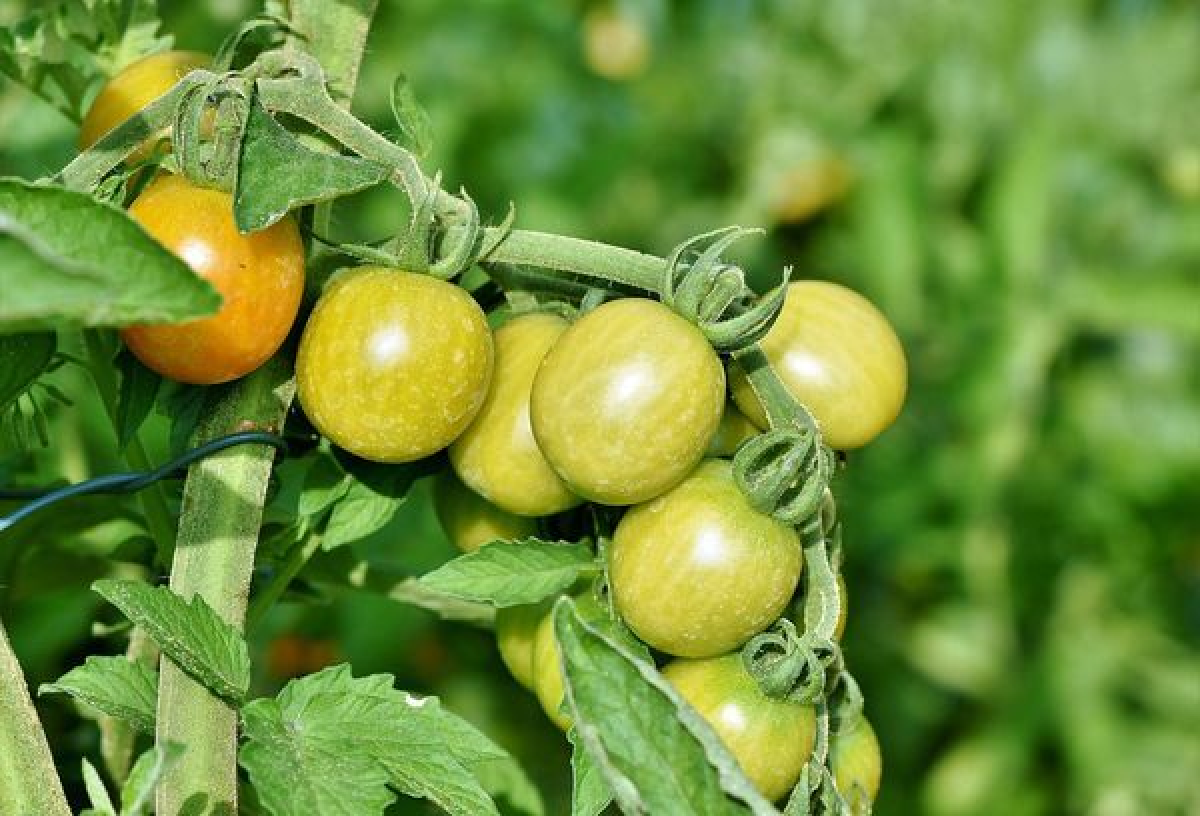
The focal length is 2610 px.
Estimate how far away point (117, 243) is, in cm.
32.8
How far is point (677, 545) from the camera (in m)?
0.40
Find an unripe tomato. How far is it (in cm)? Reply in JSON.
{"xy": [231, 273], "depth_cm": 37.8}
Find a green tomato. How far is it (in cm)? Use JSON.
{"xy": [627, 401], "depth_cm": 39.3}
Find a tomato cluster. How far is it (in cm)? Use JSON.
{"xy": [557, 439], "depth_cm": 39.7}
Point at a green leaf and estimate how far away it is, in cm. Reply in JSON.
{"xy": [513, 573], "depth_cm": 40.5}
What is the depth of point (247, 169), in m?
0.36
